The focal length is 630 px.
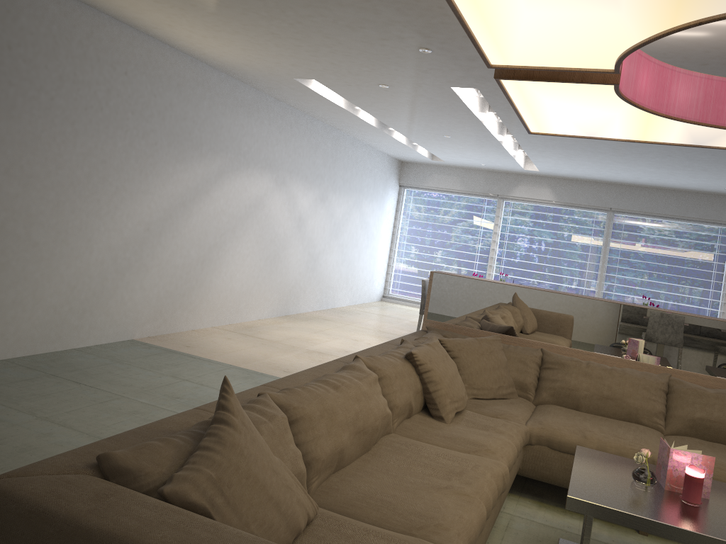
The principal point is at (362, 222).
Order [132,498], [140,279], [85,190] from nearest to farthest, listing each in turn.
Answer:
[132,498]
[85,190]
[140,279]

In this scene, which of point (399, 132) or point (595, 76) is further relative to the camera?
point (399, 132)

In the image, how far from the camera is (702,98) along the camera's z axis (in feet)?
9.05

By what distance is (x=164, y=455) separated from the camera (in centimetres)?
143

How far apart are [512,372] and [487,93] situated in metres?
2.55

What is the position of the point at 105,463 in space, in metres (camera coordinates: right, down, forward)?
(-0.56, 0.52, 1.36)

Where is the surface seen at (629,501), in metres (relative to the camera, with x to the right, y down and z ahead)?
(0.94, 0.98, 2.21)

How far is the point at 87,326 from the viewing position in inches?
191

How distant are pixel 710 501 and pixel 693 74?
175cm

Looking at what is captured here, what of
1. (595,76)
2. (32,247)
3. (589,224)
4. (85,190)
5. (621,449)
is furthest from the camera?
(589,224)

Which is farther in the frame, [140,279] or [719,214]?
[719,214]

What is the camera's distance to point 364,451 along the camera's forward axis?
7.53 feet

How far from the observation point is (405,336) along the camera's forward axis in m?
3.71

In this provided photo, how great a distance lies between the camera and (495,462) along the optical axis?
2457 millimetres

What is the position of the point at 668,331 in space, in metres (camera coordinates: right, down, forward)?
(1.78, 0.64, 3.65)

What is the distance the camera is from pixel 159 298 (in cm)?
558

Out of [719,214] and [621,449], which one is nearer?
[621,449]

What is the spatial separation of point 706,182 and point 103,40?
7.49 metres

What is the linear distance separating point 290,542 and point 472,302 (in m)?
2.74

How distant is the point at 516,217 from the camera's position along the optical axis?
10.4 metres

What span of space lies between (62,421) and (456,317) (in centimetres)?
237

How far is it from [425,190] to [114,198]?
22.6ft

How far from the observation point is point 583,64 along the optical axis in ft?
7.17
